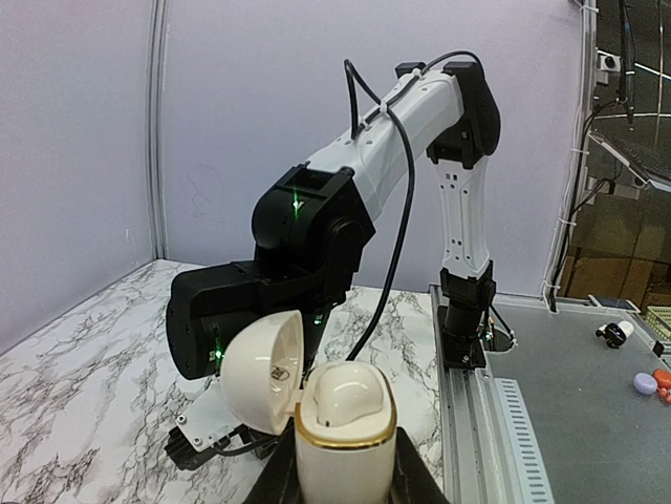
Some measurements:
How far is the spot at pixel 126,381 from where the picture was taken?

0.419 metres.

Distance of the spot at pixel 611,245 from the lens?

2.206 metres.

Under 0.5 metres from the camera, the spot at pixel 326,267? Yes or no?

Yes.

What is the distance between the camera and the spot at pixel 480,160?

0.395 metres.

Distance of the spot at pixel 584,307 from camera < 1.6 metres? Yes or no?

Yes.

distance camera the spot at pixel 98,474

0.270 metres.

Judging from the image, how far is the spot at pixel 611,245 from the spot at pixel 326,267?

2.889 metres.

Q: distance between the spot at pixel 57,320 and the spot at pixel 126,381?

0.276 metres.

